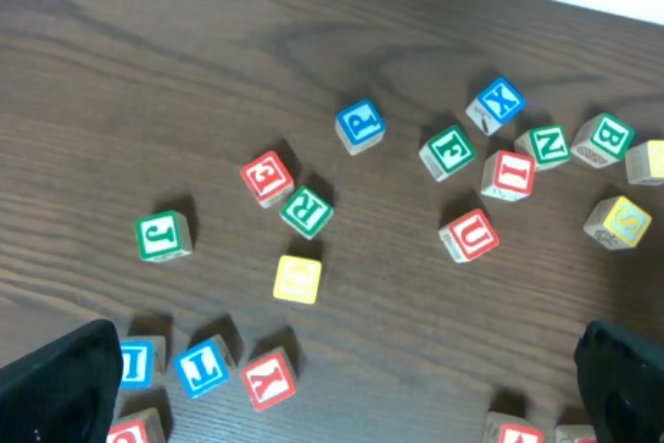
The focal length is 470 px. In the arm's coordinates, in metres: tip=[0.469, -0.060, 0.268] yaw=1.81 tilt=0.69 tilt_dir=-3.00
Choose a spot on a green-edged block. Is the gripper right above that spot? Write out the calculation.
Green-edged block: at (308, 210)
Going straight down, the gripper lands at: (314, 308)
Offset right in the picture ~ -0.007 m
Offset up in the picture ~ 0.071 m
Picture right, in the arm's axes = (cos(yaw), sin(yaw)) = (cos(1.81), sin(1.81)) = (-0.237, 0.972)
Picture up, in the arm's axes = (-sin(yaw), cos(yaw)) = (-0.972, -0.237)
Move = offset right * picture right + offset up * picture up = -0.007 * (-0.237, 0.972) + 0.071 * (-0.972, -0.237) = (-0.067, -0.024) m
Target = tip + move = (0.469, -0.060) + (-0.067, -0.024) = (0.402, -0.084) m
Distance to move = sqrt((-0.067)**2 + (-0.024)**2) = 0.071 m
Lined up (within 0.02 m)? 0.071 >= 0.02, so no
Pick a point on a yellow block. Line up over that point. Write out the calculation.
Yellow block: at (299, 269)
Going straight down, the gripper lands at: (314, 308)
Offset right in the picture ~ -0.013 m
Offset up in the picture ~ 0.029 m
Picture right, in the arm's axes = (cos(yaw), sin(yaw)) = (cos(1.81), sin(1.81)) = (-0.237, 0.972)
Picture up, in the arm's axes = (-sin(yaw), cos(yaw)) = (-0.972, -0.237)
Move = offset right * picture right + offset up * picture up = -0.013 * (-0.237, 0.972) + 0.029 * (-0.972, -0.237) = (-0.025, -0.020) m
Target = tip + move = (0.469, -0.060) + (-0.025, -0.020) = (0.444, -0.080) m
Distance to move = sqrt((-0.025)**2 + (-0.020)**2) = 0.032 m
Lined up before the move (within 0.02 m)? 0.032 >= 0.02, so no
